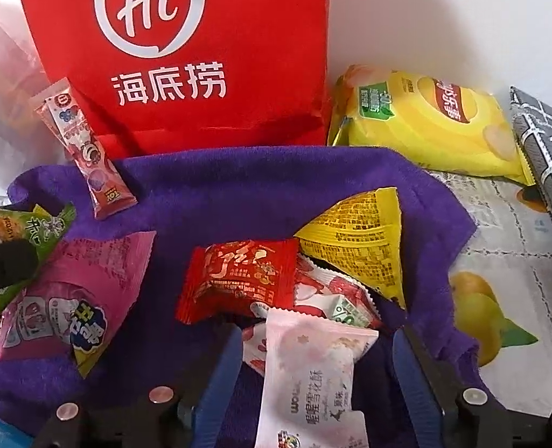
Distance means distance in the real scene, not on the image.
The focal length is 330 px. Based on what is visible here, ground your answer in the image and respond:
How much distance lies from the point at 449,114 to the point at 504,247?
0.390 feet

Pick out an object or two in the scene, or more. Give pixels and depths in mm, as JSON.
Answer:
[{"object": "pink packet", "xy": [312, 398], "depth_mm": 124}]

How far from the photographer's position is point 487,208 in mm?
221

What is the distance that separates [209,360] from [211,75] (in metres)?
0.177

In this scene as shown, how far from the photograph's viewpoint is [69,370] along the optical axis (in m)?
0.170

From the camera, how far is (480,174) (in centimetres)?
24.0

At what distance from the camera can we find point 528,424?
53mm

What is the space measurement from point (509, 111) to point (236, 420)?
1.314 feet

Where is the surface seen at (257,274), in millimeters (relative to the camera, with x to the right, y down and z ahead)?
(-10, 26, 170)

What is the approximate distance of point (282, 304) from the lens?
0.159 m

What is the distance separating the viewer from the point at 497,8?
22.0cm

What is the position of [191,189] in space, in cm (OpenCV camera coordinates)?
(-6.5, -2.7, 25.1)

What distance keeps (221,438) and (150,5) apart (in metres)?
0.248

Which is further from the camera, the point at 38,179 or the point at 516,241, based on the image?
the point at 38,179

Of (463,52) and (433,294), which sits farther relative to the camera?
(463,52)

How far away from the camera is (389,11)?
0.833 ft

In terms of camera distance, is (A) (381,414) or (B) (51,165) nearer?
(A) (381,414)

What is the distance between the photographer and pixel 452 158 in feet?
0.767
